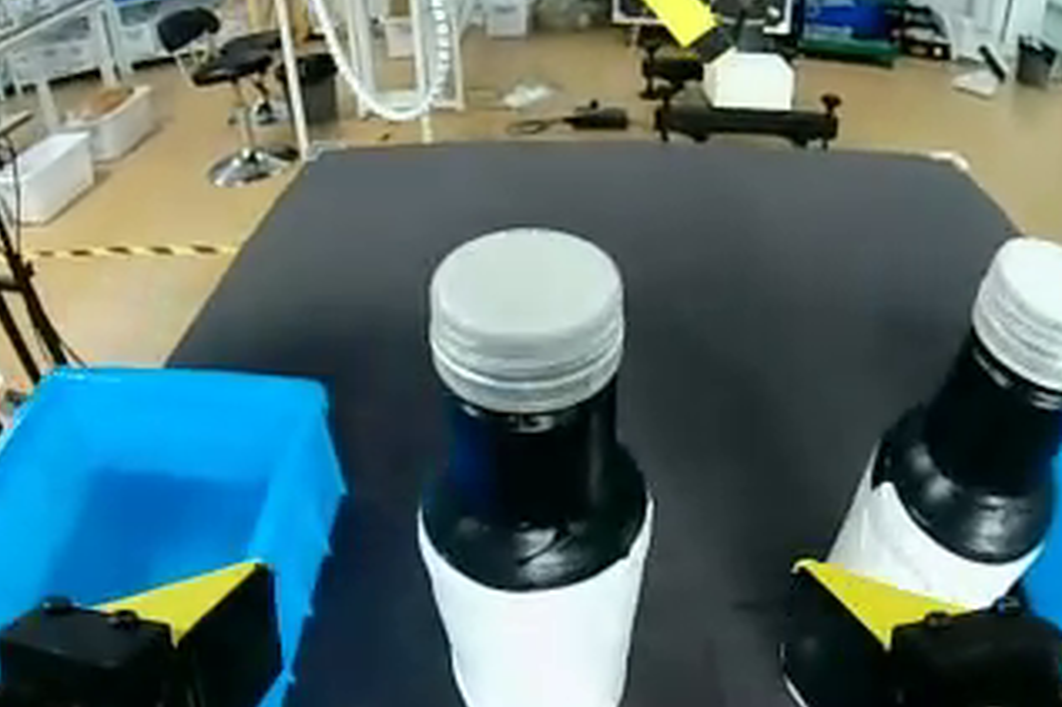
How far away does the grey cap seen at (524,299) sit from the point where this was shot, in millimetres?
138 millimetres.
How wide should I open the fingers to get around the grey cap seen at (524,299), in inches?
Looks like 1.5 inches.
